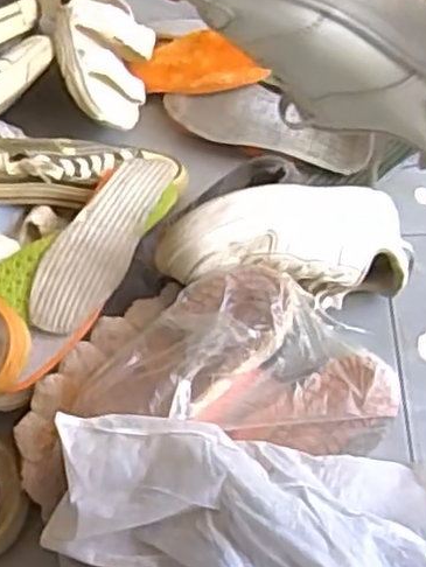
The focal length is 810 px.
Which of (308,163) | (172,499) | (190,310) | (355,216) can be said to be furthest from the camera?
(308,163)

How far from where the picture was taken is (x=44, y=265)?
726mm

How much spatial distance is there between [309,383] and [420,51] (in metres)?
0.32

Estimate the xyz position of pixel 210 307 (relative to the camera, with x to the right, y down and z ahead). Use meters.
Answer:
(-0.001, 0.019, 0.653)

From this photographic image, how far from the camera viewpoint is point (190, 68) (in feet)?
2.93

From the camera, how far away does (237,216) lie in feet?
2.22

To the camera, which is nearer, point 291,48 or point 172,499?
point 291,48

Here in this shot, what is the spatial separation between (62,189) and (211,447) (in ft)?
1.09

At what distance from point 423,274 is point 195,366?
0.29 meters

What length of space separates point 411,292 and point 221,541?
34.4cm

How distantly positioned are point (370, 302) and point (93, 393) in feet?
0.94

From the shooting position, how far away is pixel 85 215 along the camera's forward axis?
0.75 metres

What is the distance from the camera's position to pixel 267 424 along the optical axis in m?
0.62

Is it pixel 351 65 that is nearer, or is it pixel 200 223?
pixel 351 65

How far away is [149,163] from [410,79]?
0.44m

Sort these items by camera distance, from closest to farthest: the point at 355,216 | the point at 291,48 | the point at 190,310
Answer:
the point at 291,48, the point at 190,310, the point at 355,216

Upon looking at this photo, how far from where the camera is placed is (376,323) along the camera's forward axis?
2.510 feet

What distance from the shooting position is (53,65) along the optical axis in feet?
2.81

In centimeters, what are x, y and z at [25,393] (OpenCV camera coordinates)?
(-15.7, 9.3, 70.0)

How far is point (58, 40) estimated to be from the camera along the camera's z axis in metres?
0.85

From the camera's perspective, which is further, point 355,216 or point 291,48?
point 355,216

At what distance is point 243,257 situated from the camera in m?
0.69

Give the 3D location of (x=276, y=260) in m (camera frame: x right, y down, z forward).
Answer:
(0.055, -0.020, 0.690)
